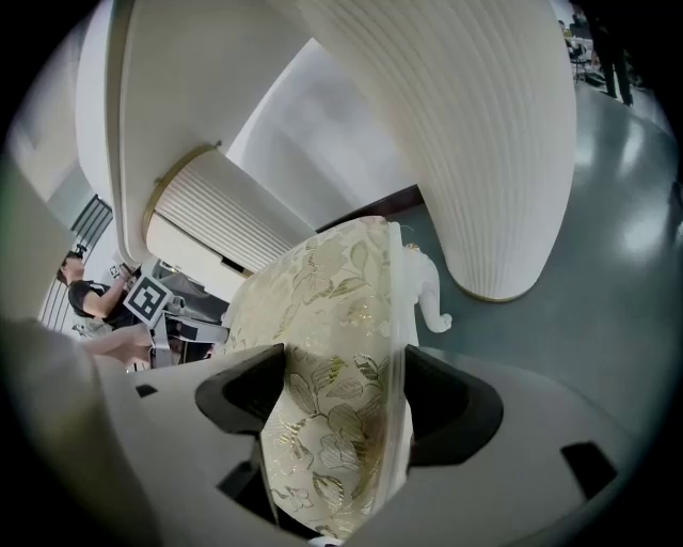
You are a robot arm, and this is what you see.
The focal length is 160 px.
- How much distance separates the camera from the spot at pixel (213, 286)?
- about 41.5 centimeters
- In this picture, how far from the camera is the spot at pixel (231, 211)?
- about 36.6 centimeters
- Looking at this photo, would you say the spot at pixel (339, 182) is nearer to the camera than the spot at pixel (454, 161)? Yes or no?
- no
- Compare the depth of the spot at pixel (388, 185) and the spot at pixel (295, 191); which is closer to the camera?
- the spot at pixel (388, 185)
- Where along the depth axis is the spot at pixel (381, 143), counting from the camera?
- about 50.8 centimeters
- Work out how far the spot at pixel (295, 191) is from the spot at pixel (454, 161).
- about 78.4 centimeters
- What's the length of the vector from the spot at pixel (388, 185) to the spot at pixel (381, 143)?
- about 18.4 centimeters
